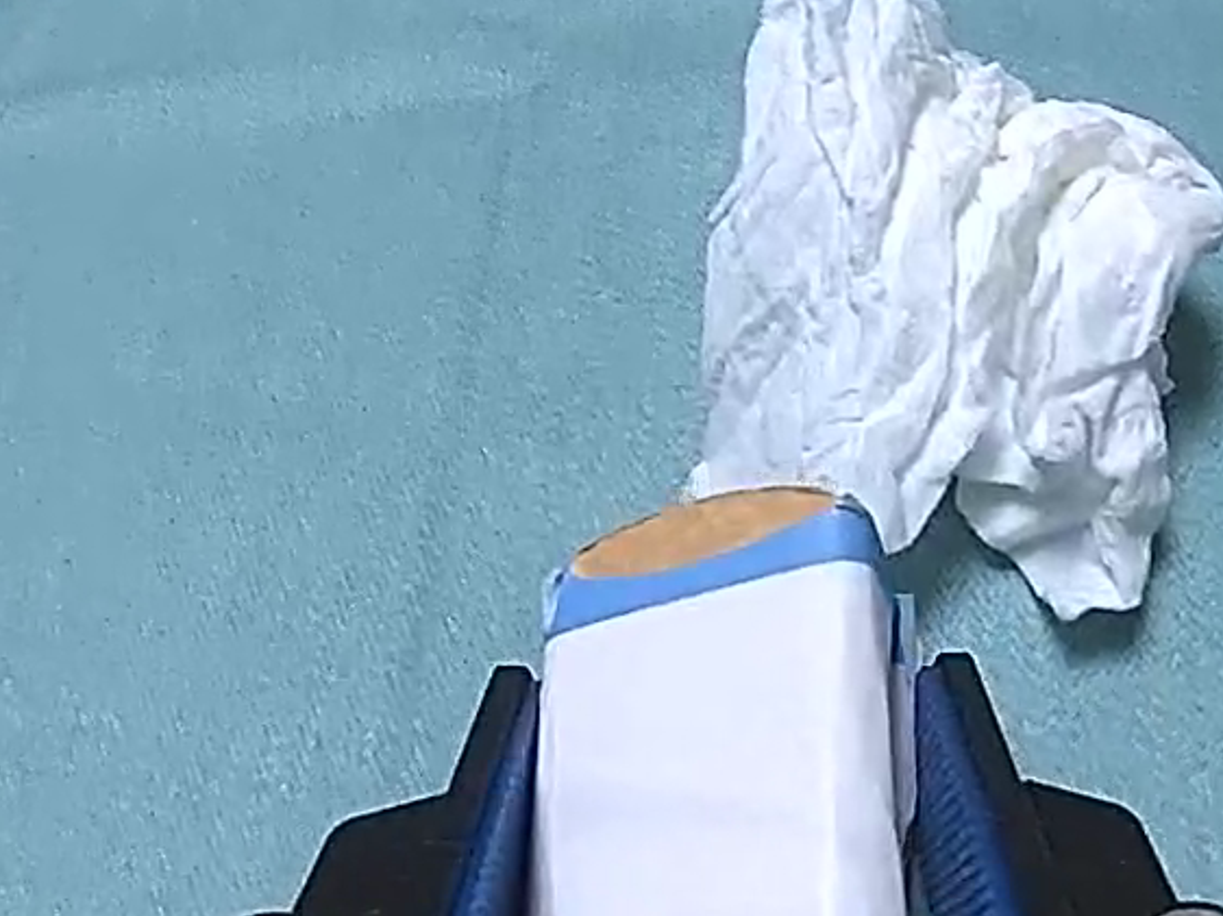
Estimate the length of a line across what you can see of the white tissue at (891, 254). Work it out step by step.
Actual span: about 5.0 cm
Endpoints: (712, 213), (1166, 317)
Span in pixels = sqrt((1166 - 712)^2 + (317 - 213)^2) = 466 px
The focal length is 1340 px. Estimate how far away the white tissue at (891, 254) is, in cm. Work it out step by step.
Distance = focal length * actual span / span in pixels = 1340 * 5.0 / 466 = 14.4 cm
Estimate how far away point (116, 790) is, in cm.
13.5
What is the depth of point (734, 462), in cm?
14.2
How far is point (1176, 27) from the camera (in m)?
0.20
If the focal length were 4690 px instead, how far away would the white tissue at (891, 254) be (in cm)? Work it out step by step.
Distance = focal length * actual span / span in pixels = 4690 * 5.0 / 466 = 50.3 cm
